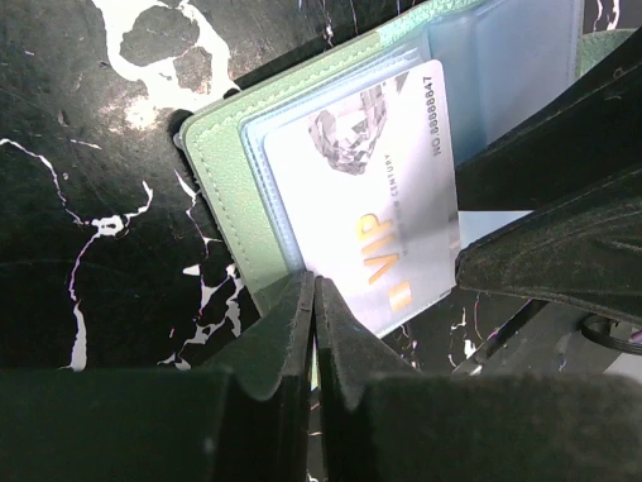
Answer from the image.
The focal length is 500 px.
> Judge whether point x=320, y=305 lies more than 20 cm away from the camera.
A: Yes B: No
B
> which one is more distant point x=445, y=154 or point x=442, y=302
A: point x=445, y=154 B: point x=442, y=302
B
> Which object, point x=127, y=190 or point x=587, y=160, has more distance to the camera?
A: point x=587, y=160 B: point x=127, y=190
A
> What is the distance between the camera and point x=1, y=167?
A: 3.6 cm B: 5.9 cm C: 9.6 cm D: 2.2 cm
C
